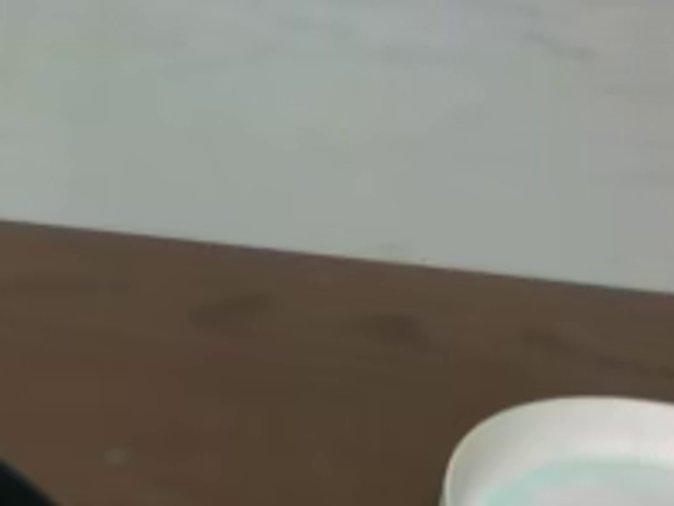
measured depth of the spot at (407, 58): 59.9 centimeters
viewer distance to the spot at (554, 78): 61.4 centimeters
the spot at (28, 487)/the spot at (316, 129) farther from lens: the spot at (316, 129)
